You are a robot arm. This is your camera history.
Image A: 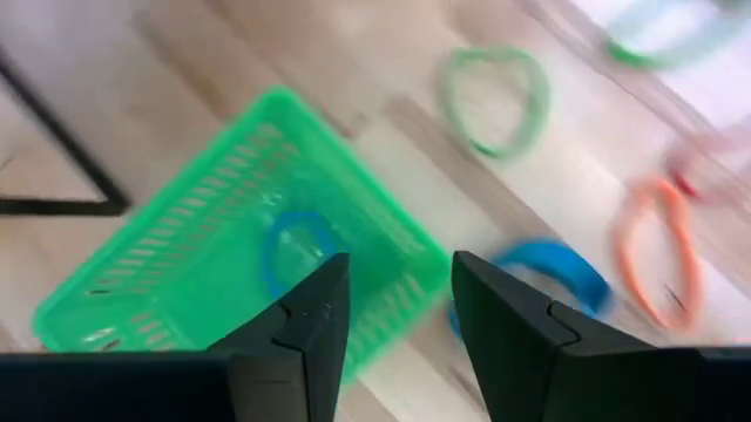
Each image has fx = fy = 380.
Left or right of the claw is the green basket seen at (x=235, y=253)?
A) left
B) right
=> A) left
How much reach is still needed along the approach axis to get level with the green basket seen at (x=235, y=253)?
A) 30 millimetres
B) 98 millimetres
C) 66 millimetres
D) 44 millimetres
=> B) 98 millimetres
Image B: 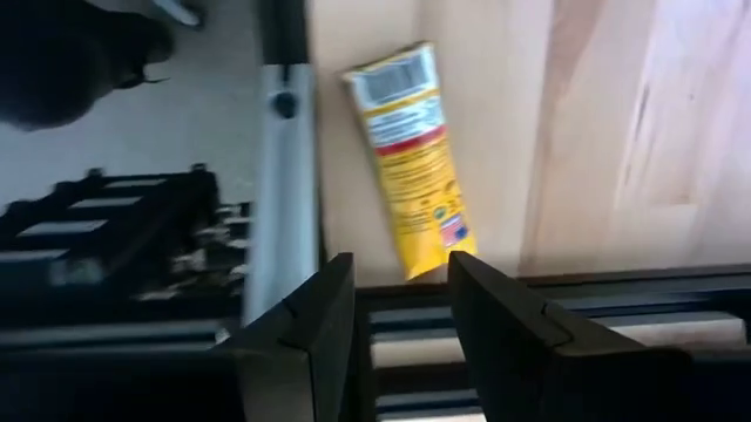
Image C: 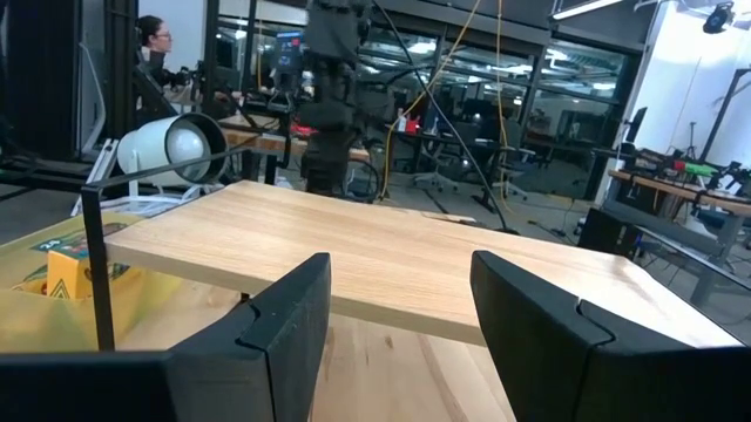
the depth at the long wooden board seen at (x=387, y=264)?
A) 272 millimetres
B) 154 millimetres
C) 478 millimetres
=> A) 272 millimetres
